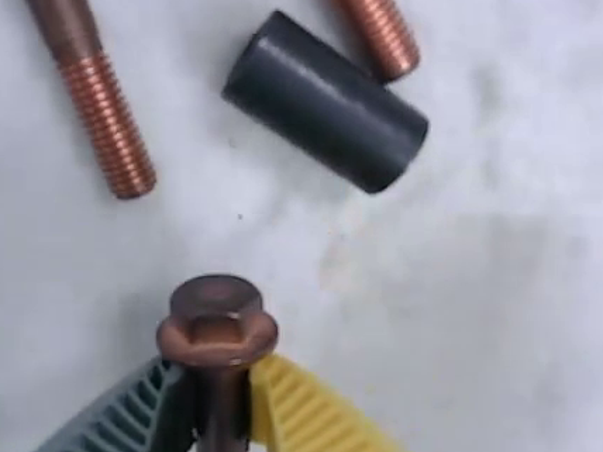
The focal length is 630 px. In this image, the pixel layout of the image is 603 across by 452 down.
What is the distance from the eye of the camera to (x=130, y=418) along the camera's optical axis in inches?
3.88

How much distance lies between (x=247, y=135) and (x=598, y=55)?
0.223 ft

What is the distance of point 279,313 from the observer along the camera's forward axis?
5.43 inches

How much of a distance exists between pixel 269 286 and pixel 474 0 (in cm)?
6.8

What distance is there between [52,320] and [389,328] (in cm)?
7.4

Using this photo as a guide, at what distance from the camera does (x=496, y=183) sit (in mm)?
133

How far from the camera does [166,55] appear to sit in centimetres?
12.0

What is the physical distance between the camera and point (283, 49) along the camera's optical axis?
0.362ft

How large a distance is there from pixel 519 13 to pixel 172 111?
67 mm

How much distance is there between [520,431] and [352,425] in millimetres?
69

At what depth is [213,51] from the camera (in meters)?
0.121

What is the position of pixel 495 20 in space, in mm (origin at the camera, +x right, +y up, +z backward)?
(36, 38, -123)

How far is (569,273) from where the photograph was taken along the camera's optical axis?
0.461 ft

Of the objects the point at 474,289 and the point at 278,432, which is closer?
the point at 278,432

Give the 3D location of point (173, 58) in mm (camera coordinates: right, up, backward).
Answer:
(-24, 32, -121)

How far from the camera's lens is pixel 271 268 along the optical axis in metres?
0.135

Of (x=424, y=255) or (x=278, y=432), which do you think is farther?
(x=424, y=255)

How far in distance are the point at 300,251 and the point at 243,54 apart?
4.2cm

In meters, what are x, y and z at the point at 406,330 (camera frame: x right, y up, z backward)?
(0.023, -0.023, -0.142)

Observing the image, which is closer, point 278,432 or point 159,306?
point 278,432

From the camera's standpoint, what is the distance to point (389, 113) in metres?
0.116
